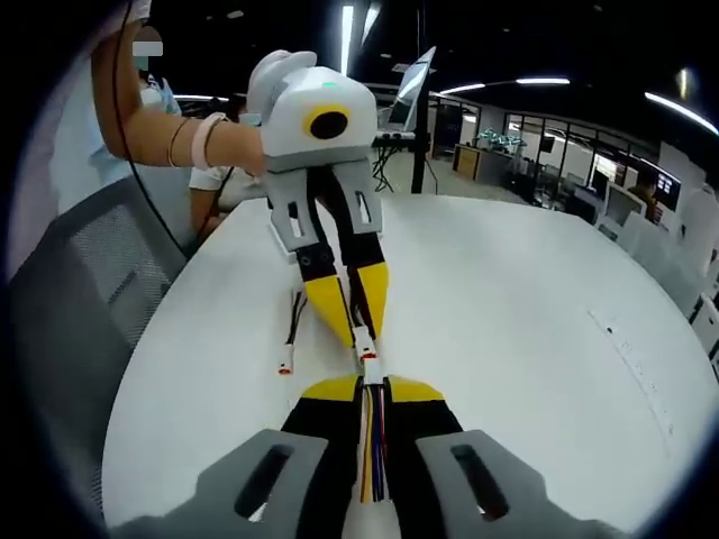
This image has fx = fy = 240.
point-to-point distance the spot at 334,80–the spot at 361,288 (metres) ... 0.132
the spot at 451,101 distance to camera (metres) ... 4.243
lens-to-spot at 334,80 distance (metres) ... 0.104
